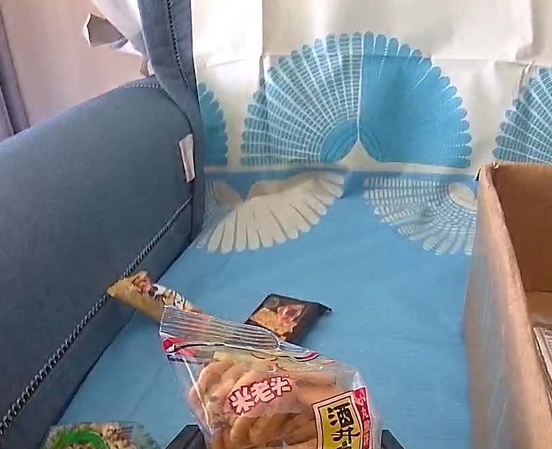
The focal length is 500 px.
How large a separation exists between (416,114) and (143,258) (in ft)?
1.10

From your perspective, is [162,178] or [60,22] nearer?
[162,178]

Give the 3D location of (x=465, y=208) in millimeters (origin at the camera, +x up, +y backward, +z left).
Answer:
(23, -535, -209)

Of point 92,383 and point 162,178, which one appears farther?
point 162,178

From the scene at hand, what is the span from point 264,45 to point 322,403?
0.51 meters

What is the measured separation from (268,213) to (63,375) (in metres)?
0.29

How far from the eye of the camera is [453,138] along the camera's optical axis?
542 millimetres

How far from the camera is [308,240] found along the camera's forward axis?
510mm

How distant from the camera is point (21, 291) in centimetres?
31.1

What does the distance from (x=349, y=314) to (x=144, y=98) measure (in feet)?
1.18

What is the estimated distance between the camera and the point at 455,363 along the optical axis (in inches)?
13.03

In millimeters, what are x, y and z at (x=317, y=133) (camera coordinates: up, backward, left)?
(104, -565, -46)

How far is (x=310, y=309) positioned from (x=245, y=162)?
26.8 centimetres

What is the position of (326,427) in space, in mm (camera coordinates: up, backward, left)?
(-50, -118, -13)

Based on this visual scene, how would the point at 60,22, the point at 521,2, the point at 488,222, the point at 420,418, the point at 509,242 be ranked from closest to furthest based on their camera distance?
the point at 509,242, the point at 488,222, the point at 420,418, the point at 521,2, the point at 60,22

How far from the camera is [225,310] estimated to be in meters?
0.42

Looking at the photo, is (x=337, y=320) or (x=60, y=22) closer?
(x=337, y=320)

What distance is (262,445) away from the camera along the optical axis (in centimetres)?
11.8

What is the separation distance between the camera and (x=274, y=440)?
11.8 centimetres

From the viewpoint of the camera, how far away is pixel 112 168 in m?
0.44

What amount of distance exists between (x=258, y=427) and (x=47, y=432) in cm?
27.3

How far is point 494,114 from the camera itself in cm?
52.5

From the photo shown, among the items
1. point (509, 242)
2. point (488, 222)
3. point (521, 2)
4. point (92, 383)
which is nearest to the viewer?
point (509, 242)
